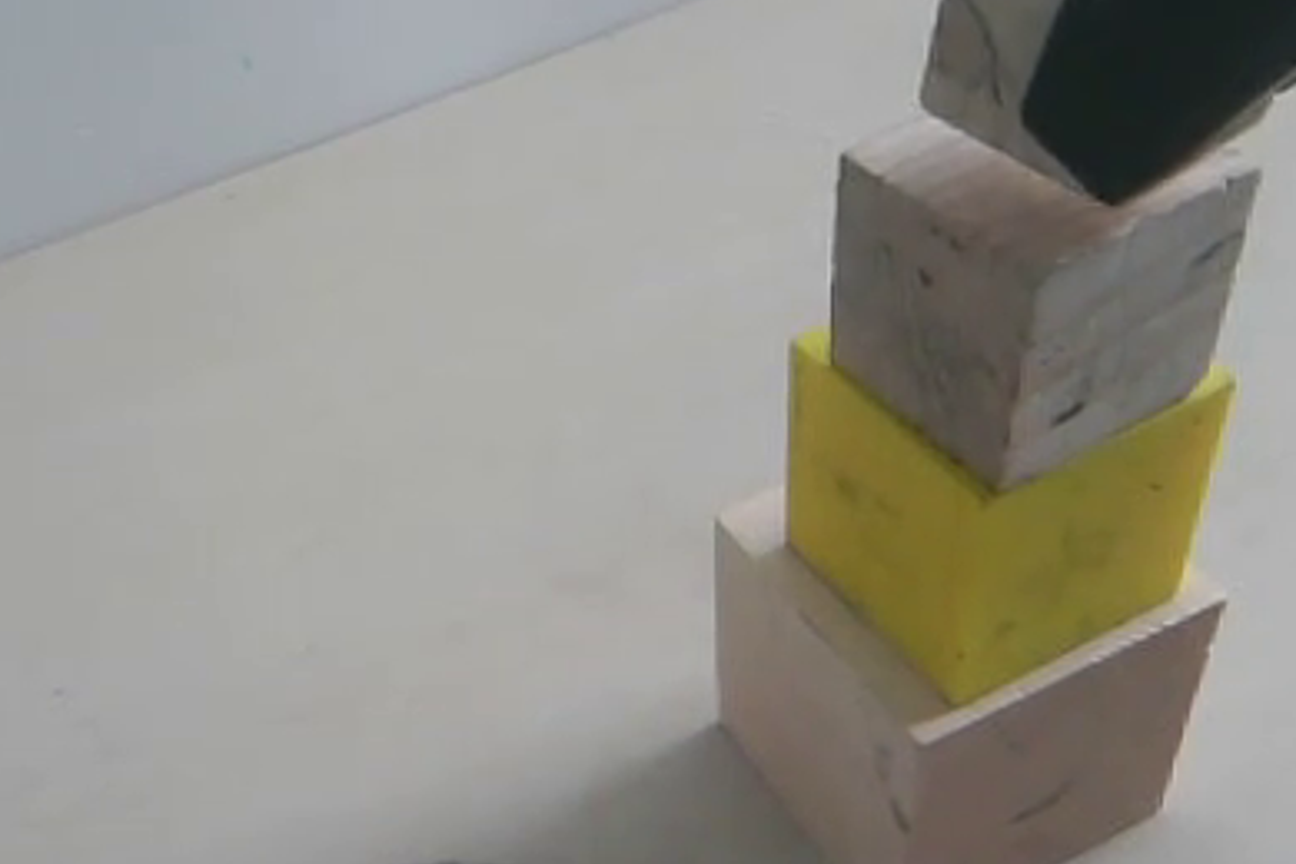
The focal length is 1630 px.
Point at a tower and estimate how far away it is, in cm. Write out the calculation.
Location: (972, 500)
Opposite edges: (808, 335), (1214, 462)
Size in the image = sqrt((1214 - 808)^2 + (462 - 335)^2) = 425 px
True size: about 8.2 cm
Distance from the camera = focal length * true size / size in the image = 1630 * 8.2 / 425 = 31.4 cm
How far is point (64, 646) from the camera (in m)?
0.491
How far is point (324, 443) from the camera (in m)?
0.541
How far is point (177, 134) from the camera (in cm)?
63.9
